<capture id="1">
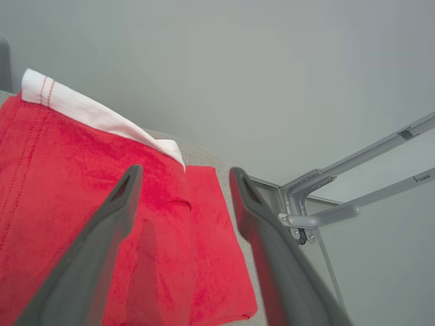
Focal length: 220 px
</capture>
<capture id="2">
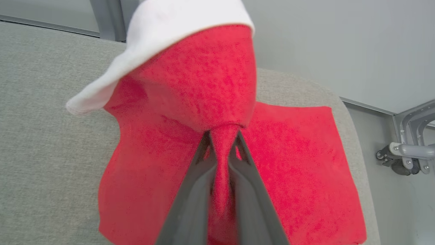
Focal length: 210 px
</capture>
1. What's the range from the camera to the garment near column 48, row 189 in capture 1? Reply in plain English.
The garment near column 48, row 189 in capture 1 lies at roughly 4.8 in from the camera.
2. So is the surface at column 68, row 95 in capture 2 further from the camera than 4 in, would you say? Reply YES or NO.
YES
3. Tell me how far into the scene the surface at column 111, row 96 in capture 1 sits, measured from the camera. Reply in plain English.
The range from the camera to the surface at column 111, row 96 in capture 1 is 19.4 in.
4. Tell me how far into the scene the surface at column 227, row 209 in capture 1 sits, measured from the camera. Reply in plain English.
The surface at column 227, row 209 in capture 1 sits 10.8 in from the camera.
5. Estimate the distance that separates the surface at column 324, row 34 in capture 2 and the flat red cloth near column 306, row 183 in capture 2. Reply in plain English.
Measured in 3D, the distance from the surface at column 324, row 34 in capture 2 to the flat red cloth near column 306, row 183 in capture 2 is 17.3 in.
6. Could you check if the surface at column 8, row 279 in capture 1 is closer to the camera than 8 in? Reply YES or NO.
YES
